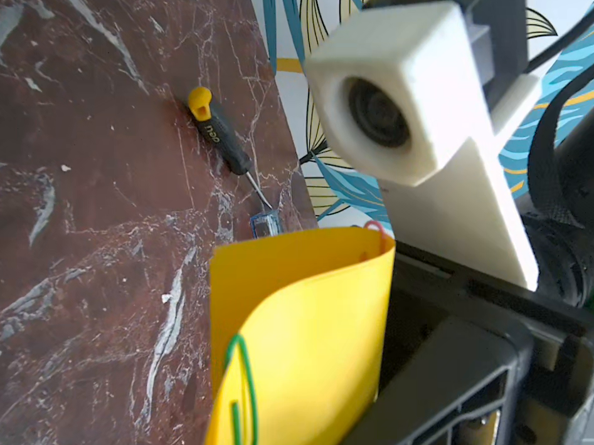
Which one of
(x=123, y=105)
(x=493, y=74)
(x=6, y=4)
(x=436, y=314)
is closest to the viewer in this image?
(x=493, y=74)

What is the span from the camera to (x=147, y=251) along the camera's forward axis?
0.948 ft

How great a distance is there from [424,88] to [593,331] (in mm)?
80

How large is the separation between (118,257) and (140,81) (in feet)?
0.405

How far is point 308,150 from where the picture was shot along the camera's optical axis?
2.109 feet

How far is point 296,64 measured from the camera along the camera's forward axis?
1.952 ft

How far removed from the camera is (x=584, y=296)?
0.169 meters

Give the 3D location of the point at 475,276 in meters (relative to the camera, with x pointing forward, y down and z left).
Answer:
(0.132, 0.017, -0.058)

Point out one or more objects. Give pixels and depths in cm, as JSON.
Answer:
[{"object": "screwdriver", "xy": [222, 135], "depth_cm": 37.5}, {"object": "green paperclip", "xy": [244, 407], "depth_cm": 7.7}]

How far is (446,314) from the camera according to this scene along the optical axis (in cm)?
12.0

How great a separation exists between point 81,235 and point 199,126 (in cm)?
15.3

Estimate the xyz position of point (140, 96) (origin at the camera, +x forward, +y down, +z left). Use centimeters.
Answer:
(31.2, -8.0, 10.9)

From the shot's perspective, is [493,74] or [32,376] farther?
[32,376]

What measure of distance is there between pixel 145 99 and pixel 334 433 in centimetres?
27.8

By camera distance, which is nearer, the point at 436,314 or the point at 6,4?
the point at 436,314

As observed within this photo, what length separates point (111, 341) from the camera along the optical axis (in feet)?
0.808

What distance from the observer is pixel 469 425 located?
0.373 ft

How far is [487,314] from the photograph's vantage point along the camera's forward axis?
0.384 ft
